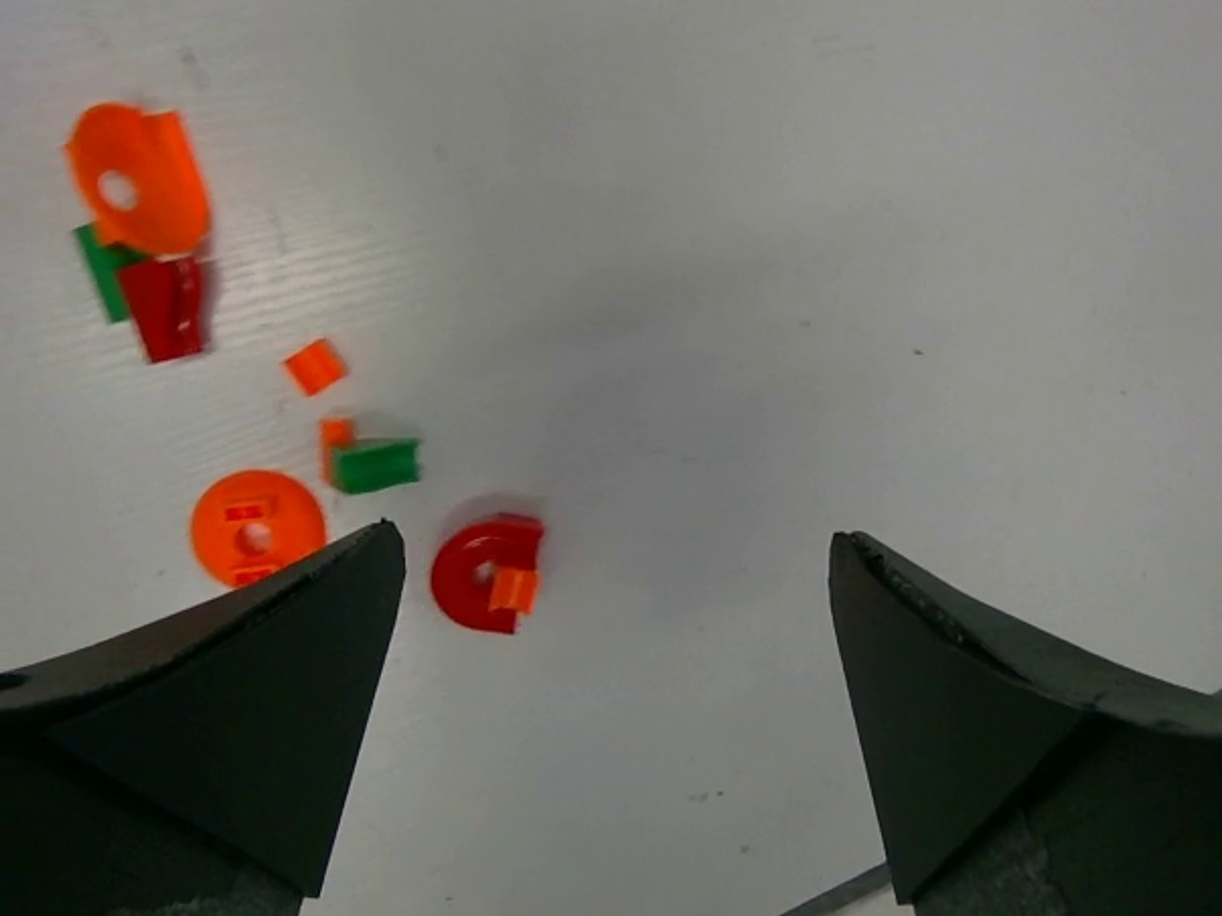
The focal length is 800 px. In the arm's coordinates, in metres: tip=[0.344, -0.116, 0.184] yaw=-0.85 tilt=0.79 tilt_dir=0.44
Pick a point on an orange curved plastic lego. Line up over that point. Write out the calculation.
Orange curved plastic lego: pixel (118, 140)
Going straight down, the gripper lands at: (515, 437)
Offset right in the picture ≈ -0.128 m
Offset up in the picture ≈ 0.100 m
Picture right, in the arm's axes = (cos(yaw), sin(yaw)) = (cos(-0.85), sin(-0.85)) = (0.660, -0.751)
Picture up, in the arm's axes = (-sin(yaw), cos(yaw)) = (0.751, 0.660)
Move = offset right × picture right + offset up × picture up = -0.128 × (0.660, -0.751) + 0.100 × (0.751, 0.660) = (-0.009, 0.162) m
New position = tip + move = (0.344, -0.116) + (-0.009, 0.162) = (0.335, 0.046) m
Length of the move = √((-0.009)² + 0.162²) = 0.162 m
Lined up before moving (within 0.02 m)? 0.162 ≥ 0.02, so no
